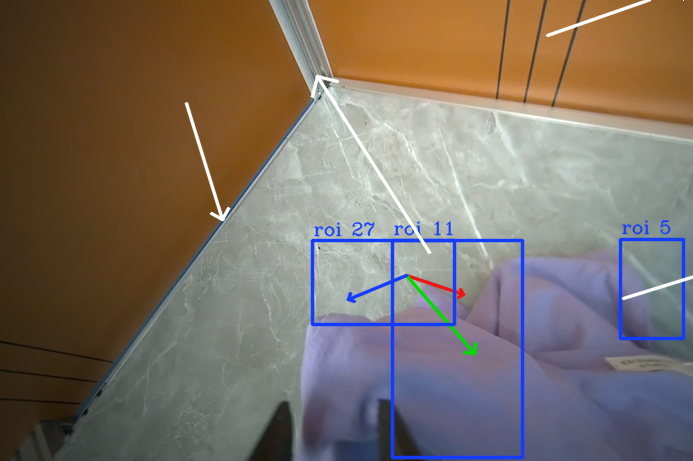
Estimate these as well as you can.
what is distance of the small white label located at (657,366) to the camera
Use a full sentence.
In this image, the depth of the small white label located at (657,366) is roughly 189 mm.

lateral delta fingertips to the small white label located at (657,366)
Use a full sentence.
With respect to the gripper tips, the lateral displacement of the small white label located at (657,366) is 205 mm to the right.

